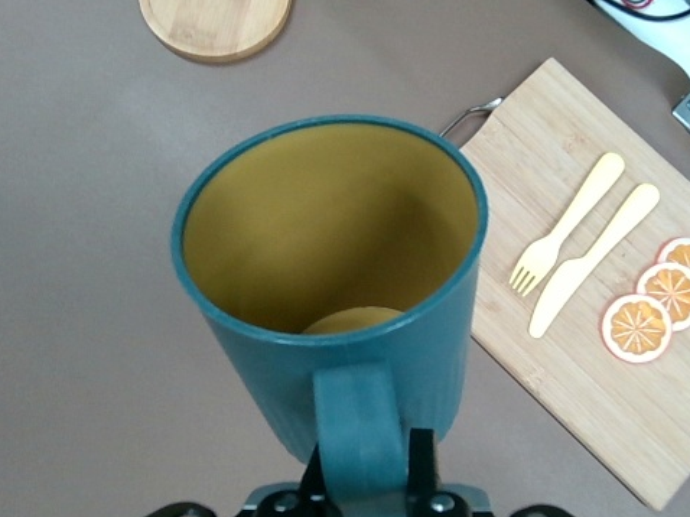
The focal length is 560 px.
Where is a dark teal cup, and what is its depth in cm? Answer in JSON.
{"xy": [328, 240], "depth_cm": 19.6}
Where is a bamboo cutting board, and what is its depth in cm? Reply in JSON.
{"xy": [648, 418], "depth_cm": 45.9}
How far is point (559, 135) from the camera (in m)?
0.503
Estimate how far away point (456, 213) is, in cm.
16.4
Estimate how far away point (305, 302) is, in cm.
21.1
